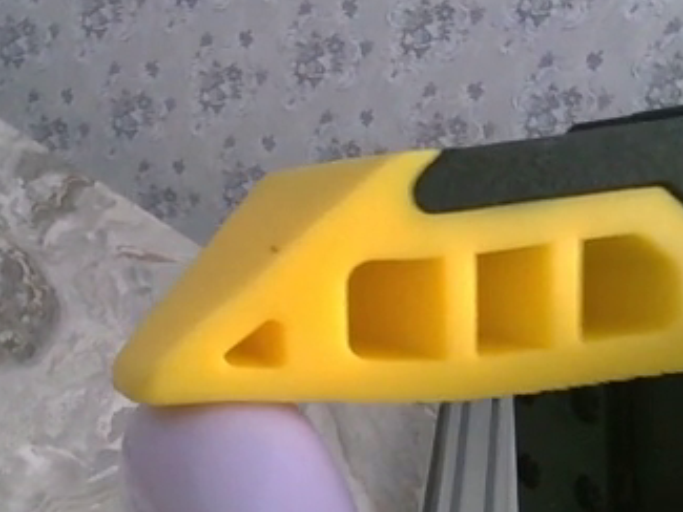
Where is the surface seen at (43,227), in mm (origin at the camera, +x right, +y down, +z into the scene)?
(-219, -21, 594)

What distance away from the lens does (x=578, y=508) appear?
5.46 inches

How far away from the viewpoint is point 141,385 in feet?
0.281

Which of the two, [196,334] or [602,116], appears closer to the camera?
[196,334]

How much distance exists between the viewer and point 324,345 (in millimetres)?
82

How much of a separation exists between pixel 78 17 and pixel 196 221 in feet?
0.652

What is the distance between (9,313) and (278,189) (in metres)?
0.466

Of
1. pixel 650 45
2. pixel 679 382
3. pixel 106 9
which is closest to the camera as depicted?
pixel 679 382

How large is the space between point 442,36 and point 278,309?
602 mm

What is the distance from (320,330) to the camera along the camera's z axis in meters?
0.082

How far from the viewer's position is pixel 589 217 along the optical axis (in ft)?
0.276

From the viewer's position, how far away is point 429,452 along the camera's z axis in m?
0.648

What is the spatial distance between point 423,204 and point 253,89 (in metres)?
0.633

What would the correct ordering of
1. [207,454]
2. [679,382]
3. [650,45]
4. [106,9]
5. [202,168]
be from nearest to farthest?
[207,454]
[679,382]
[650,45]
[106,9]
[202,168]

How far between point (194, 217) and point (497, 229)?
69.1 cm

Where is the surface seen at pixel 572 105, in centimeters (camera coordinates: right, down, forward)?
(17.2, -11.1, 65.8)

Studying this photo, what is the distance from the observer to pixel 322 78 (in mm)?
681

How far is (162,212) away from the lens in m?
0.761

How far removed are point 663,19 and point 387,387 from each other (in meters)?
0.609

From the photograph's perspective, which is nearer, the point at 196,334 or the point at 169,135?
the point at 196,334

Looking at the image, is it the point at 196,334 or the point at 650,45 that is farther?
the point at 650,45

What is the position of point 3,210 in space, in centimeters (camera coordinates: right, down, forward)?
(-24.6, -3.3, 58.4)

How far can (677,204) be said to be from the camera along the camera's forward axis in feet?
0.281
